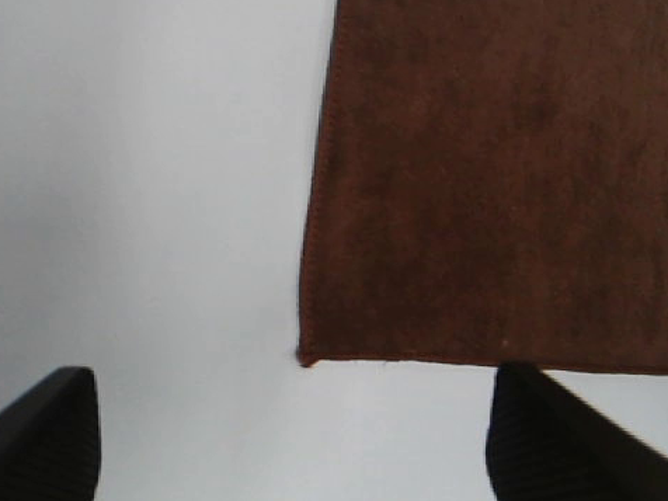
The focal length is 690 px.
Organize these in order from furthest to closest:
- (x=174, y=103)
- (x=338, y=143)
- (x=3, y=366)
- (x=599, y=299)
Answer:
1. (x=599, y=299)
2. (x=338, y=143)
3. (x=174, y=103)
4. (x=3, y=366)

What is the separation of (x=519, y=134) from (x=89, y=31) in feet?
0.585

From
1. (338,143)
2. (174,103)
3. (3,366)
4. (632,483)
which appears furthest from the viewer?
(338,143)

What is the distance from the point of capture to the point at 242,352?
0.228 metres

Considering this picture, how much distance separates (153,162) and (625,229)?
0.737 ft

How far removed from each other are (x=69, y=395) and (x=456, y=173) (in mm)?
203

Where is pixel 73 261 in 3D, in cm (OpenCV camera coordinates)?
(-7.7, 0.3, 20.1)

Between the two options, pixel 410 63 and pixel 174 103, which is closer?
pixel 174 103

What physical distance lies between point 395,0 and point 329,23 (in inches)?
1.24

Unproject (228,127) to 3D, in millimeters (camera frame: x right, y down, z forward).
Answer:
(-35, -41, 227)

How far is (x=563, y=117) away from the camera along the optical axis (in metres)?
0.310

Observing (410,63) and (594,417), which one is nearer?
(594,417)

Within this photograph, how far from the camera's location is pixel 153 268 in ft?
0.699

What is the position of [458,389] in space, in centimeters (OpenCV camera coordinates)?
(4.8, 5.4, 27.7)

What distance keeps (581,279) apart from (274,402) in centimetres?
15.7

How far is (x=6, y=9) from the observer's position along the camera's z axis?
192 millimetres

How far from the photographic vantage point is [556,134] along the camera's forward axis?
12.10 inches

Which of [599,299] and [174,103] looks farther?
[599,299]

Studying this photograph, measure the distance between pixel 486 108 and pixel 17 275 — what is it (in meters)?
0.190

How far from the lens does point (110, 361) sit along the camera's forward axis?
206 millimetres

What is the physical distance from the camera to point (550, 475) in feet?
0.331

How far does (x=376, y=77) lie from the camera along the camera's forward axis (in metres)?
0.259

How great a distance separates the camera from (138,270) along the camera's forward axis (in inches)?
8.29
